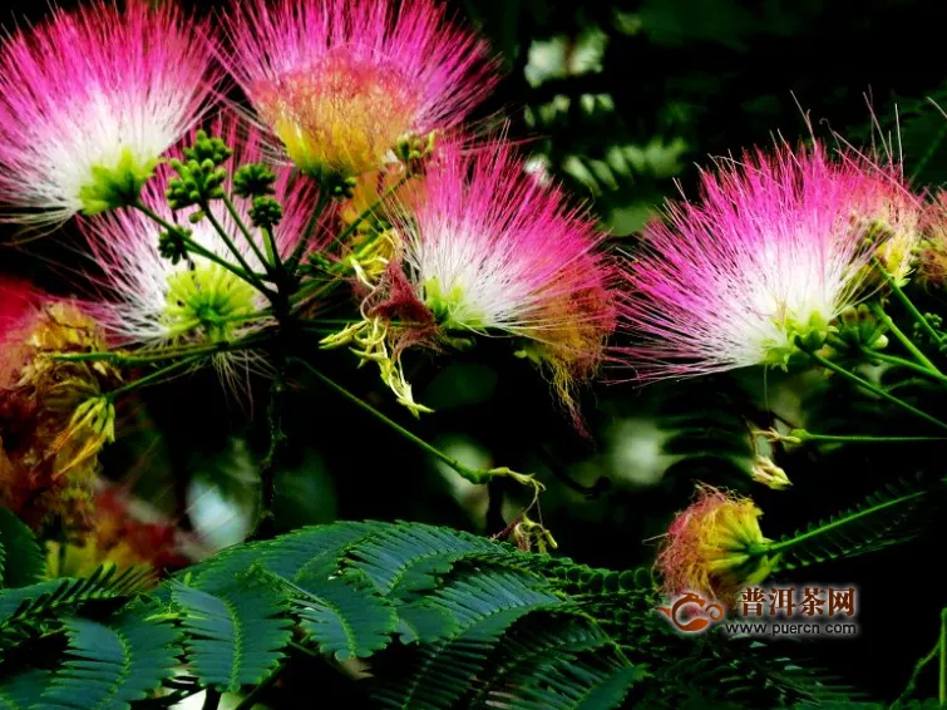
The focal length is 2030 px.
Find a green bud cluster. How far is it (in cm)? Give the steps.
Location: (198, 173)
Edges: (177, 210), (218, 138)
Size in pixels = √((218 − 177)² + (210 − 138)²) = 83 px
True size ≈ 1.4 cm
Depth = focal length × true size / size in pixels = 2030 × 1.4 / 83 = 34.2 cm
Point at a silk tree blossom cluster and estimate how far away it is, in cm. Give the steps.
Location: (764, 261)
Edges: (621, 354), (902, 181)
Size in pixels = √((902 − 621)² + (354 − 181)²) = 330 px
True size ≈ 5.5 cm
Depth = focal length × true size / size in pixels = 2030 × 5.5 / 330 = 33.8 cm
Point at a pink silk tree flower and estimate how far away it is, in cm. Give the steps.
Location: (351, 69)
Edges: (221, 54), (494, 82)
Size in pixels = √((494 − 221)² + (82 − 54)²) = 274 px
True size ≈ 5.0 cm
Depth = focal length × true size / size in pixels = 2030 × 5.0 / 274 = 37.0 cm
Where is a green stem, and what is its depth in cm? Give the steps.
Location: (407, 434)
Edges: (294, 361), (512, 474)
Size in pixels = √((512 − 294)² + (474 − 361)²) = 246 px
True size ≈ 4.2 cm
Depth = focal length × true size / size in pixels = 2030 × 4.2 / 246 = 34.7 cm
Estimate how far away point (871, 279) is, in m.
0.33
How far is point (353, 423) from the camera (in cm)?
41.8
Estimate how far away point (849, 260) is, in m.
0.33
